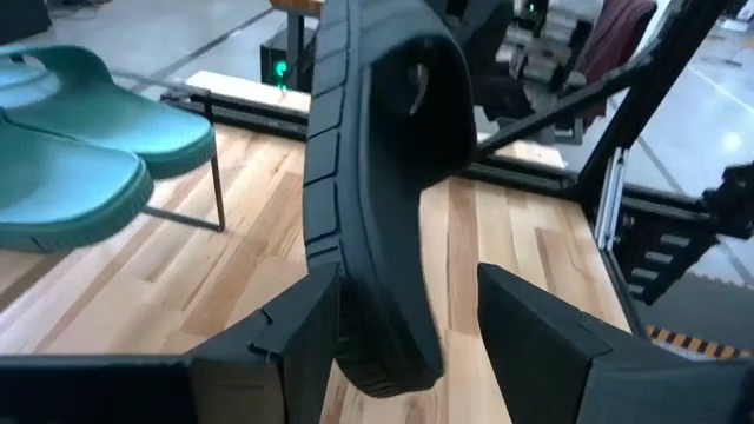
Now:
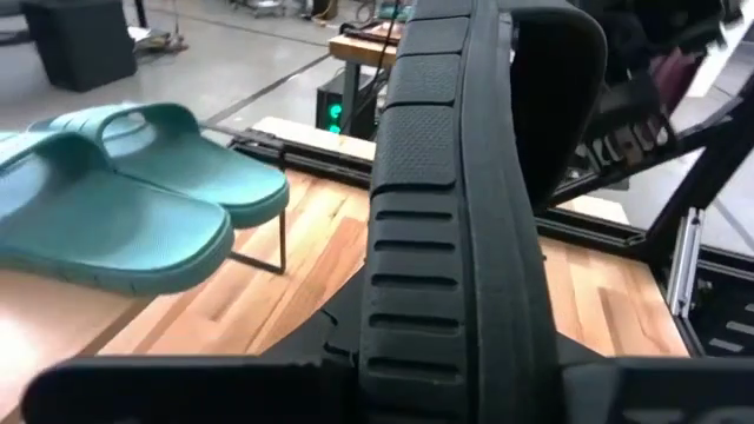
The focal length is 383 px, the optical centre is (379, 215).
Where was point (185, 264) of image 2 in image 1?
[94, 215]
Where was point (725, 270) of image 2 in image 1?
[646, 205]
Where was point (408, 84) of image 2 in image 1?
moved
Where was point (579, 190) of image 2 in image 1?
[518, 133]
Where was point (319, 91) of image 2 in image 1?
[263, 47]
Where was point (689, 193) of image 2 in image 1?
[616, 134]
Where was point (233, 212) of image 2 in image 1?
[150, 161]
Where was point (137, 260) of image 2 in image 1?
[37, 213]
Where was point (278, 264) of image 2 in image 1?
[217, 221]
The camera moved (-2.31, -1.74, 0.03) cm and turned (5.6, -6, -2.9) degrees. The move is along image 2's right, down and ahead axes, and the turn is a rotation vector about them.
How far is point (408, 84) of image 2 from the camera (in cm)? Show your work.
Same point in image 1: it moved, so can't triangulate
Depth ≈ 8.6 cm
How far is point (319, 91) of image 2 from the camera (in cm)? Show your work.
Same point in image 1: (263, 47)
Lens distortion: small
Without the rotation = (263, 47) rotated by (-5.6, 6, 2.9) degrees = (316, 89)
Shift in x = 316 - 319 = -3 px, too small to triangulate
Depth ≈ 212.6 cm
